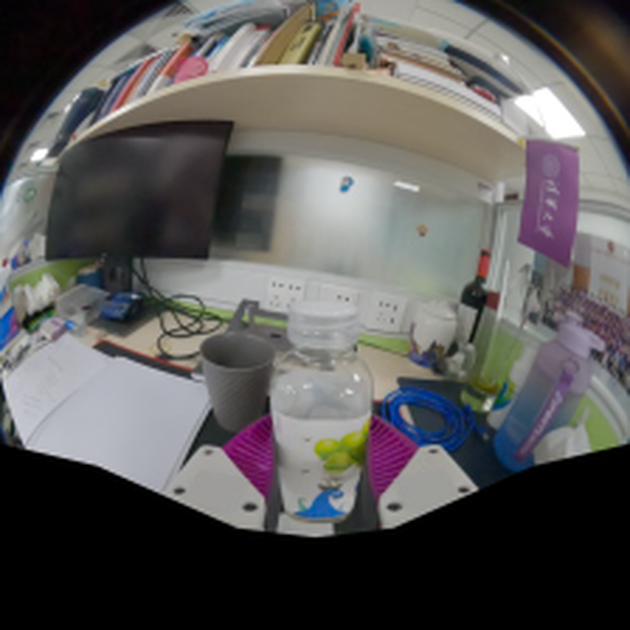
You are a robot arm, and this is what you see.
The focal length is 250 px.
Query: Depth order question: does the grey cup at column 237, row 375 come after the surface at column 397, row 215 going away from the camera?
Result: No.
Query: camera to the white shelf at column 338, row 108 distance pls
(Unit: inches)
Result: Around 12.1 inches.
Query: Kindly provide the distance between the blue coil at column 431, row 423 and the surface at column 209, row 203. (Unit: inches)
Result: Around 22.6 inches.
